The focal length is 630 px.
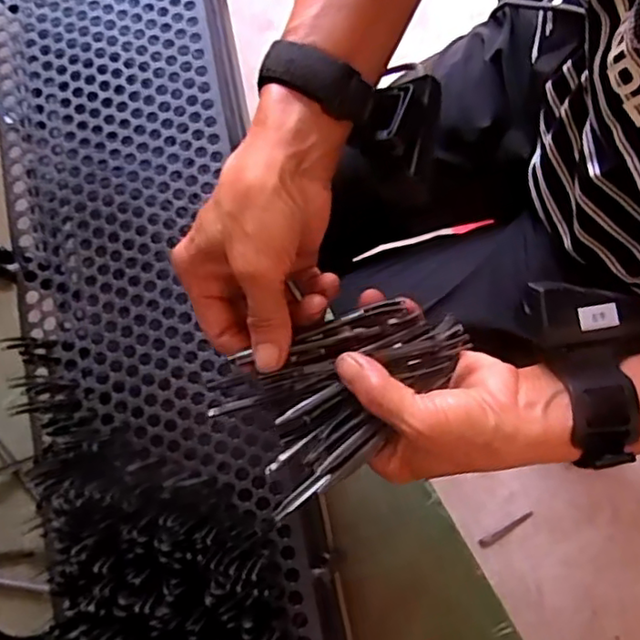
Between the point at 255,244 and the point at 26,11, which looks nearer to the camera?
the point at 255,244

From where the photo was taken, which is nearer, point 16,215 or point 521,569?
point 16,215

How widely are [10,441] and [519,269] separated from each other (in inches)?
15.50

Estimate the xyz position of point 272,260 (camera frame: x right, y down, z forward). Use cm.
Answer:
(-2.0, -2.9, 30.3)

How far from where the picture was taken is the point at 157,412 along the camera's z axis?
1.268ft

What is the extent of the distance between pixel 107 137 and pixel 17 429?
222mm

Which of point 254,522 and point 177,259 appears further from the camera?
point 254,522

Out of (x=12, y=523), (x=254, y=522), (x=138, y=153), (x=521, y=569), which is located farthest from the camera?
(x=521, y=569)

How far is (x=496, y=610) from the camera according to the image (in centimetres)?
41.3

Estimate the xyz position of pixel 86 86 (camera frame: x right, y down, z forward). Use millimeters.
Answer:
(-144, -150, 425)

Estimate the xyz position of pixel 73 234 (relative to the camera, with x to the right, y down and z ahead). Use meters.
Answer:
(-0.145, -0.054, 0.414)

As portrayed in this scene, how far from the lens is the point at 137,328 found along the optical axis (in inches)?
15.63

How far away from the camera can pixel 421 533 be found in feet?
1.408

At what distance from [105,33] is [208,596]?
34.7 centimetres

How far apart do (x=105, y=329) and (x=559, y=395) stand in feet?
0.869

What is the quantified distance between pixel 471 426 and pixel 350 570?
18.7 cm

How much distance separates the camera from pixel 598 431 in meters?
0.298

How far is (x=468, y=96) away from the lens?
503 mm

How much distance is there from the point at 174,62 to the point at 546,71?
25.1 centimetres

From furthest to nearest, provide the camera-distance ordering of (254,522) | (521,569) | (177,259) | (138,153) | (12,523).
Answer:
(521,569), (12,523), (138,153), (254,522), (177,259)

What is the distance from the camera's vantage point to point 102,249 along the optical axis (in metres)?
0.408

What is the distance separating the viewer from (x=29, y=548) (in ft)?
1.550

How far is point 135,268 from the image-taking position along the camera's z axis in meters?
0.402
